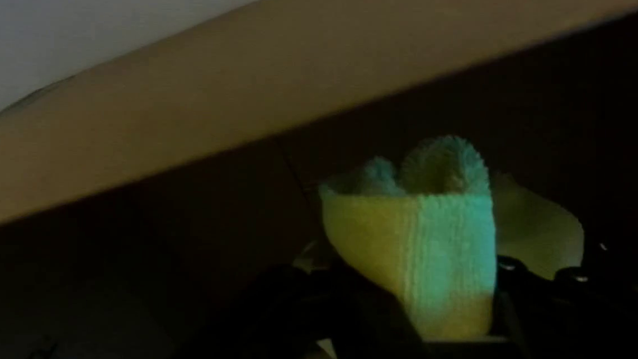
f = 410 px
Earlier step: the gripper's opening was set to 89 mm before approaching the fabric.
Which of these two is further from the camera: the surface at (71, 270), the surface at (288, 188)? Return JSON.
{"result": "surface at (288, 188)"}
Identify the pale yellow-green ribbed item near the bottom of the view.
It is a soft, ribbed piece of fabric with a fuzzy top, possibly a sock or a folded cloth.
Looking at this photo, what's the depth of the spot at (417, 237)? (Unit: mm) Return JSON.
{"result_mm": 105}
More than 600 mm between the camera and the surface at (278, 228)? Return JSON.
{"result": false}
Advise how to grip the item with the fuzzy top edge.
pinch the fabric gently but firmly
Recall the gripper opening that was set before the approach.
The gripper opening was set to 89 mm.
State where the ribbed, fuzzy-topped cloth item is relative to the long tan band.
below the tan band
